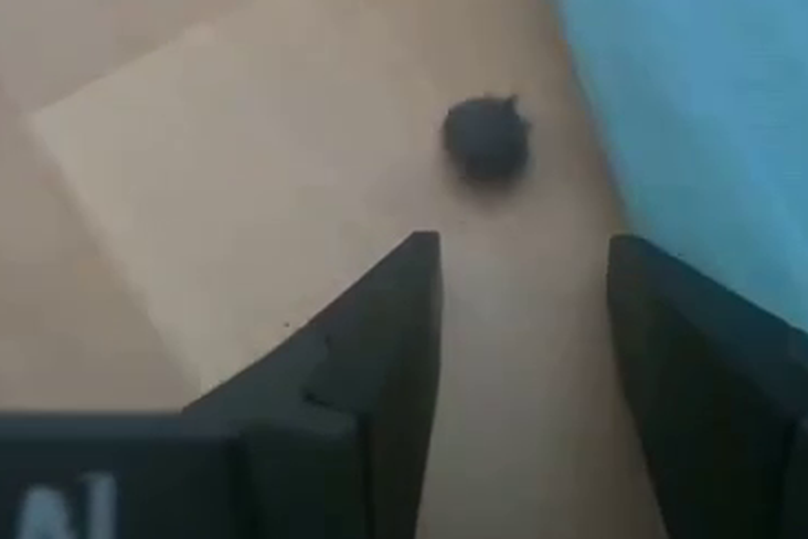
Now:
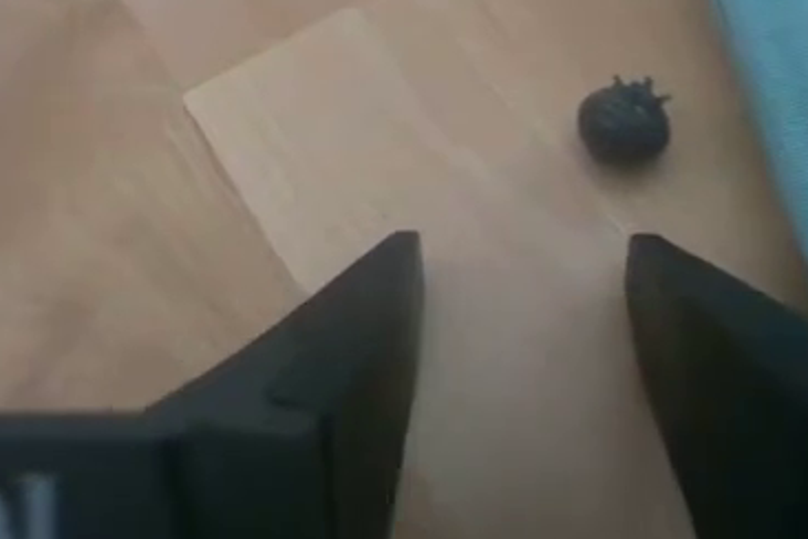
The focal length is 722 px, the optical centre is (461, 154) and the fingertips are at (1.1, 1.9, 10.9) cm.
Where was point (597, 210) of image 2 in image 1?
[465, 229]
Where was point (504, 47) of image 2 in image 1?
[363, 63]
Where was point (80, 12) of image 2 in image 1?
out of view
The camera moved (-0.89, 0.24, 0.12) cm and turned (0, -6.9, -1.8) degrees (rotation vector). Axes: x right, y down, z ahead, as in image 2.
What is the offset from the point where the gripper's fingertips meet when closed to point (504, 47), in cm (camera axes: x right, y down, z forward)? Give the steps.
Match in image 1: (363, 63)
Lens distortion: small
Corrected for the turn = (363, 63) rotated by (0, 6.9, 1.8) degrees = (453, 62)
Parallax in x = 453 - 504 = -51 px
Pixels from centre = 453 - 461 = -8 px
Depth = (focal length * move right - pixels from centre * move ahead) / parallax = (722 * (-0.89) - (-8) * 0.12) / (-51) = (-642.58 - (-0.96)) / (-51) = -641.62 / (-51) = 12.6 cm
Right of the camera = (x - centre x) * depth / focal length = (504 - 461) * 12.6 / 722 = 0.8 cm
Down from the camera = (y - centre y) * depth / focal length = (47 - 154) * 12.6 / 722 = -1.9 cm
From the fingertips = (right, down, depth) - fingertips = (0.8, -1.9, 12.6) - (1.1, 1.9, 10.9) = (-0.3, -3.8, 1.7) cm
Between the fingers? no
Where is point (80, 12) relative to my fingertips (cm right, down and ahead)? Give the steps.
Match in image 1: out of view, so can't triangulate
Estimated depth ≈ 13.8 cm
Right of the camera = (x - centre x) * depth / focal length = (80 - 461) * 13.8 / 722 = -7.3 cm
Down from the camera = (y - centre y) * depth / focal length = (12 - 154) * 13.8 / 722 = -2.7 cm
From the fingertips = (right, down, depth) - fingertips = (-7.3, -2.7, 13.8) - (1.1, 1.9, 10.9) = (-8.4, -4.6, 2.9) cm
Between the fingers? no
